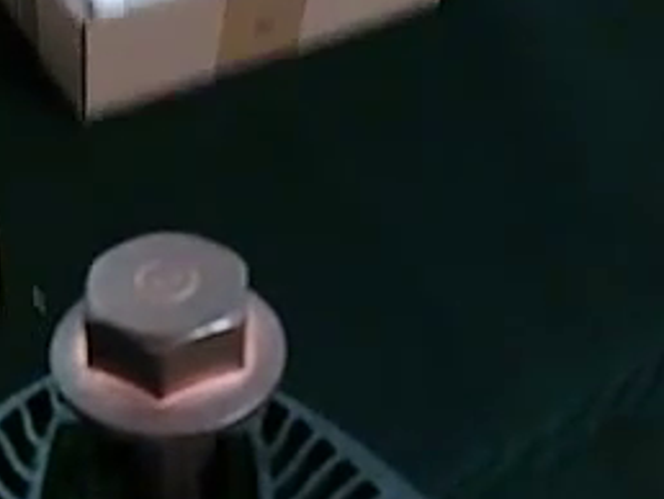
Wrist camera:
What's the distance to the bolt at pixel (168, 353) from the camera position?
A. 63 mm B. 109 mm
B
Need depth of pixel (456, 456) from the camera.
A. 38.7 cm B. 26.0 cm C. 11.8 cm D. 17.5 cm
A
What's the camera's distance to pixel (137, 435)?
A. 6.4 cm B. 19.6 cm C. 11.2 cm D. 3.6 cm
C
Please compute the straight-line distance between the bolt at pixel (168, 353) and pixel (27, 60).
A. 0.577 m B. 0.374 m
B
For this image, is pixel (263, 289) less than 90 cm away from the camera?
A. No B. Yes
B
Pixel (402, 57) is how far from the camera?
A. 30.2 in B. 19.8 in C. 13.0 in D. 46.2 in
B
